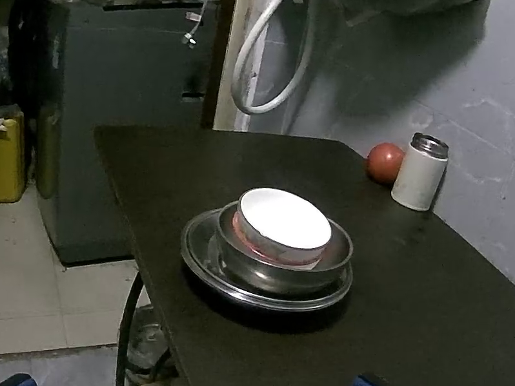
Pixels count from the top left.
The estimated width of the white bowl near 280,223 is 8.4 centimeters.
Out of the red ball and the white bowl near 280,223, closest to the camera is the white bowl.
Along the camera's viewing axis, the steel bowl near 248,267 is 40.5 centimeters out.
